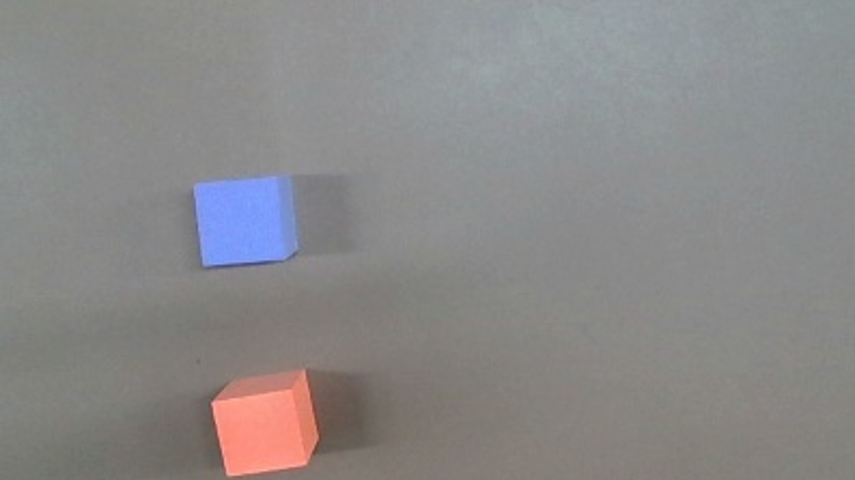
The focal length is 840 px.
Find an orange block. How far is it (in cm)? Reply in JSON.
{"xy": [265, 418], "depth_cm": 62.0}
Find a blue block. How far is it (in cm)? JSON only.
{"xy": [246, 216], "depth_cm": 59.6}
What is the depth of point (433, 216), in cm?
65.7
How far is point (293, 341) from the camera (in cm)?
67.6
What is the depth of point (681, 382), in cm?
67.6
